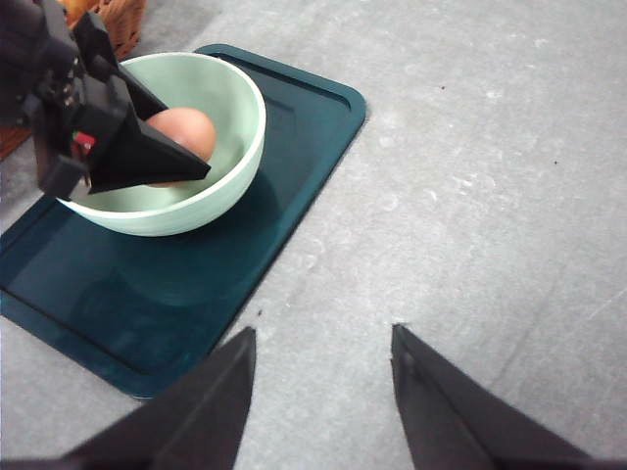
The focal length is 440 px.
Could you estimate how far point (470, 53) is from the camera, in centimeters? 38.8 cm.
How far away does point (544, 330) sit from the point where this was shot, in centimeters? 26.0 cm.
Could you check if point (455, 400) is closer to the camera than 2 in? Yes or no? No.
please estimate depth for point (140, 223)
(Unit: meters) 0.235 m.
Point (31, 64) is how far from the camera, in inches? 7.1 in.
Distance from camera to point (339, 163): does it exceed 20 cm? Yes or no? Yes.
